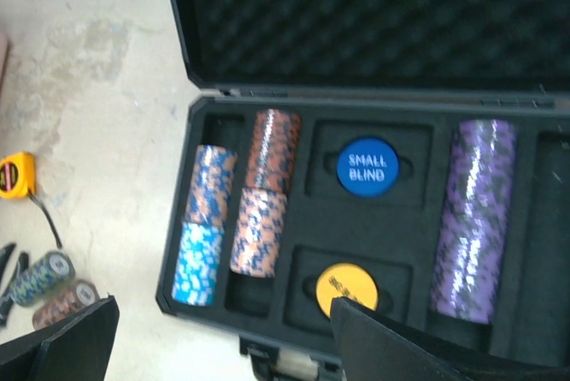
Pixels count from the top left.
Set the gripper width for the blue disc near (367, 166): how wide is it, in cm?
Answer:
~5.2 centimetres
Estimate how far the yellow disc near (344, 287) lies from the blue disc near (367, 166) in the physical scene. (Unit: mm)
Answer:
~102 millimetres
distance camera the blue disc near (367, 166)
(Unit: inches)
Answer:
~12.1 inches
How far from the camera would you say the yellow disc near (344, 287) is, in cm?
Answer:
~30.5 centimetres
